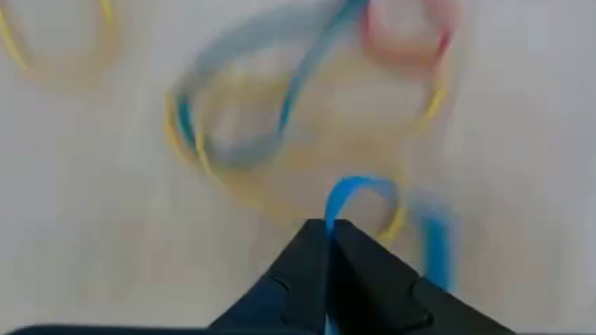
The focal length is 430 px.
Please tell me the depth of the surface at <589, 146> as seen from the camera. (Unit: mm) 133 mm
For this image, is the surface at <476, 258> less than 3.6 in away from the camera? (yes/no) No
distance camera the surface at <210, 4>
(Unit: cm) 12.4 cm
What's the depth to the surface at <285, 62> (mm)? 126 mm
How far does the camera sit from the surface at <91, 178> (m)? 0.121 m
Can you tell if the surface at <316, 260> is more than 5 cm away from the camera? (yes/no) Yes
